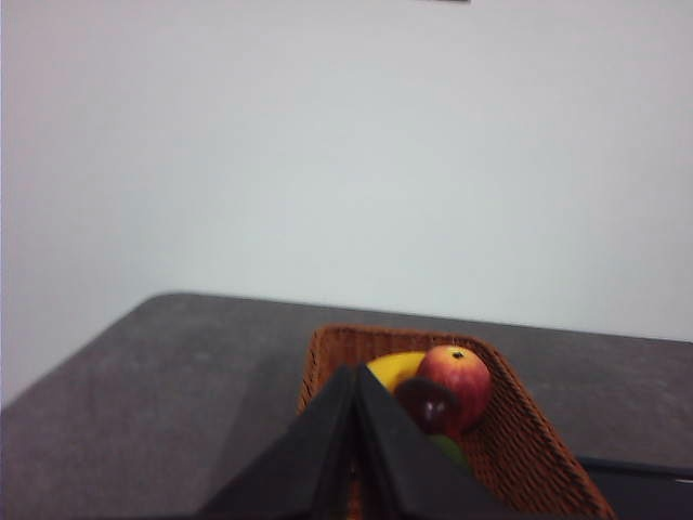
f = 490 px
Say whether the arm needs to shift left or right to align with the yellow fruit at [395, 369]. right
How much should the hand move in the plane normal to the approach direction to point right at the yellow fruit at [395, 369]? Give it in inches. 1.5 to the right, 7.8 down
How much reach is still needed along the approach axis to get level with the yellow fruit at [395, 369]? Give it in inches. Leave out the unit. 12.1
